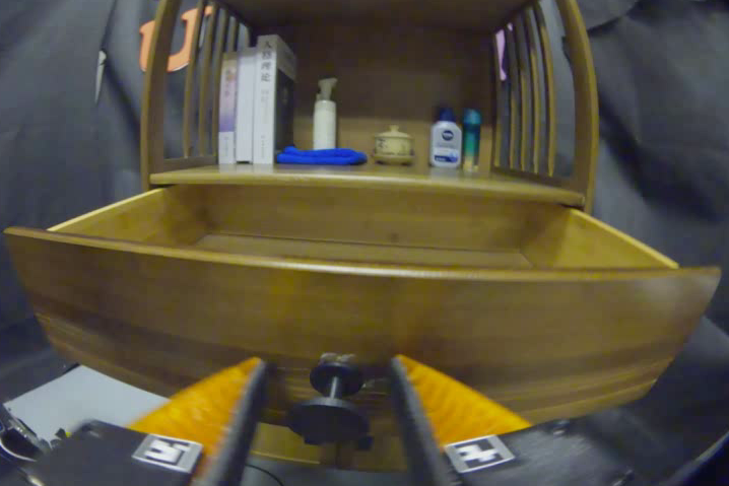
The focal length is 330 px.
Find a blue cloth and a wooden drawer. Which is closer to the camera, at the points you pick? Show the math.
Blue cloth: at (332, 156), depth: about 52.5 cm
Wooden drawer: at (206, 276), depth: about 13.2 cm
Comparison: 13.2 < 52.5
Closer to the camera: wooden drawer
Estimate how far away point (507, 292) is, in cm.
11.8
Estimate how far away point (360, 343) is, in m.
0.134
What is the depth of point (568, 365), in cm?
12.7
